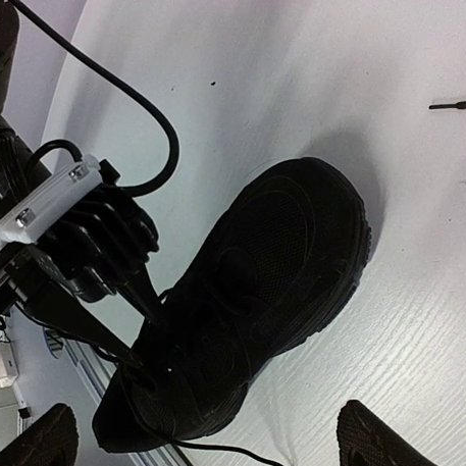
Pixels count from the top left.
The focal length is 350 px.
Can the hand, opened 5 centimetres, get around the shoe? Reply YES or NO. NO
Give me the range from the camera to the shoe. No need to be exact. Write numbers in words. Nineteen centimetres
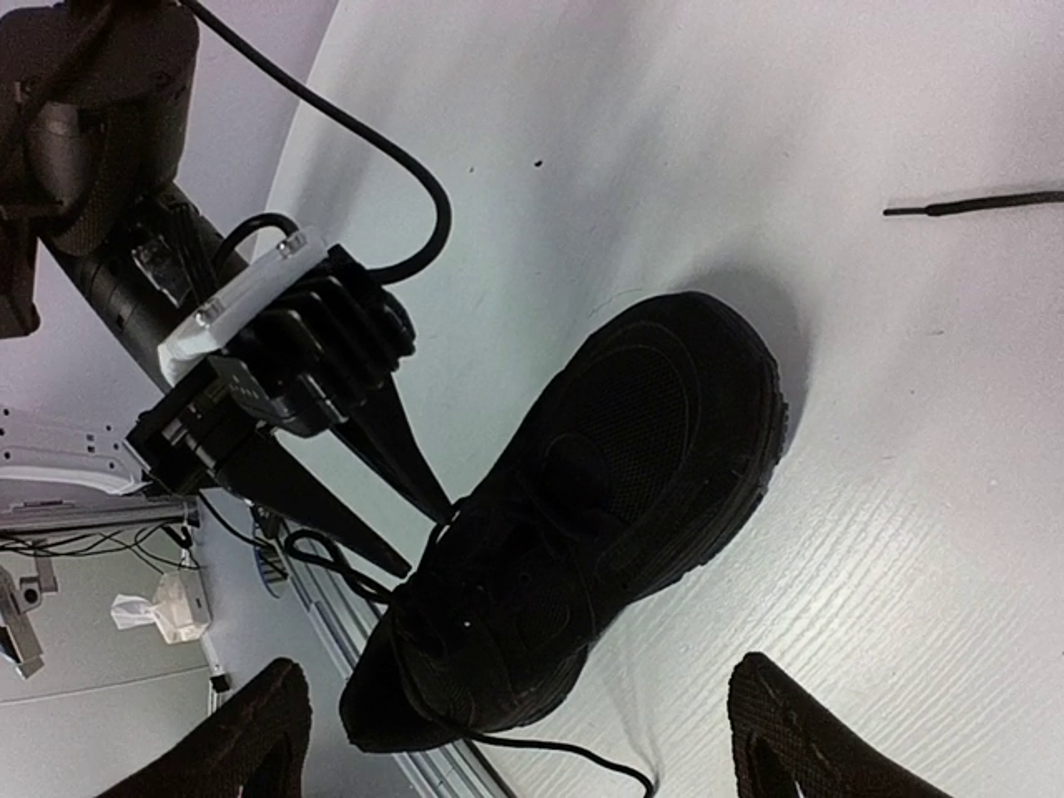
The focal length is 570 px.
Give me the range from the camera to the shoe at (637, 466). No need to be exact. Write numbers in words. Nineteen centimetres
